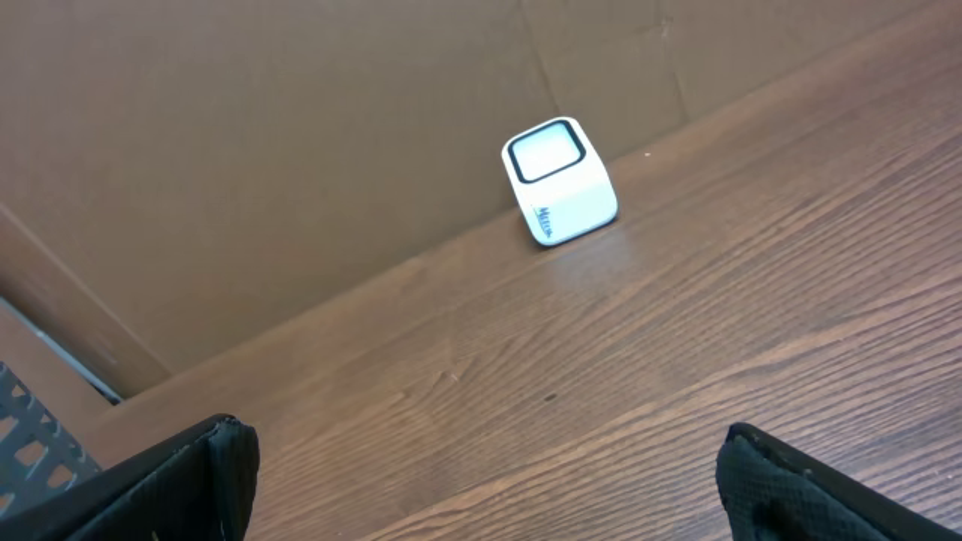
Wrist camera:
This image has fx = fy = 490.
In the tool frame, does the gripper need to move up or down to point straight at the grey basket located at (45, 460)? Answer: Shift down.
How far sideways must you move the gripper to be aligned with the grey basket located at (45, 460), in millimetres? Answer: Best guess: 242mm to the left.
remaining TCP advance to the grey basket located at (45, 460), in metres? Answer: Still 0.122m.
